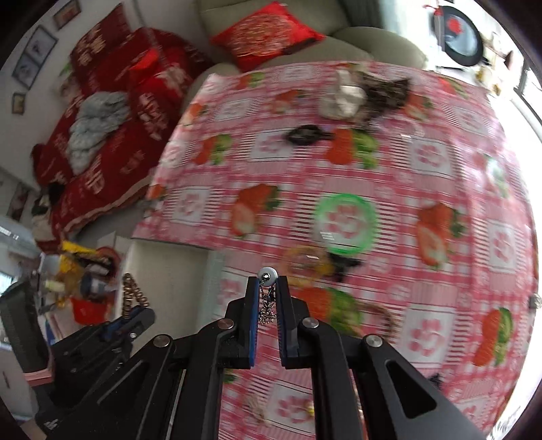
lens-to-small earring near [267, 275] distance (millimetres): 126
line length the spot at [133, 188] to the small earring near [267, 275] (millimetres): 1387
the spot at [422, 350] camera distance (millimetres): 154
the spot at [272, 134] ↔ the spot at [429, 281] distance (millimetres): 327
